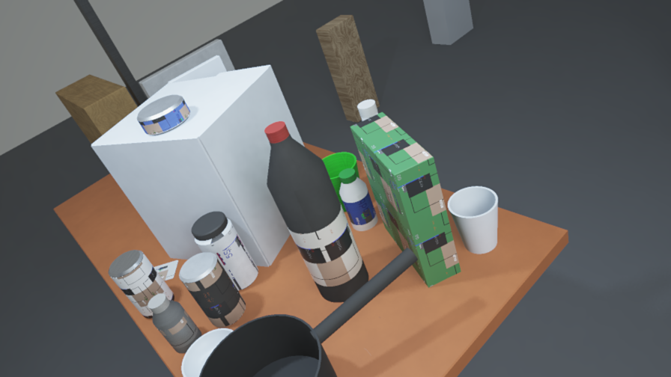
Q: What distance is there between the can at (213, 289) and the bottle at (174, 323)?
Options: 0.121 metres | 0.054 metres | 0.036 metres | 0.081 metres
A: 0.081 metres
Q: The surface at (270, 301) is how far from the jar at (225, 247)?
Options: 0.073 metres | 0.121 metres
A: 0.121 metres
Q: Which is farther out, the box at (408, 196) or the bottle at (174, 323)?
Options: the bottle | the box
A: the bottle
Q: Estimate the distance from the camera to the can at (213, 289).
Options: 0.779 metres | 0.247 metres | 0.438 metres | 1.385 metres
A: 0.779 metres
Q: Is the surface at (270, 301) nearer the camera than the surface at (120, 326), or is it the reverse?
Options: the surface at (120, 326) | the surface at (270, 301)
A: the surface at (270, 301)
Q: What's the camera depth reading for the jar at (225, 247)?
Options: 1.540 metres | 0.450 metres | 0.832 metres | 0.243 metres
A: 0.832 metres
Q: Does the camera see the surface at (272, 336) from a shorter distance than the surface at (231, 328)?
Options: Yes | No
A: Yes
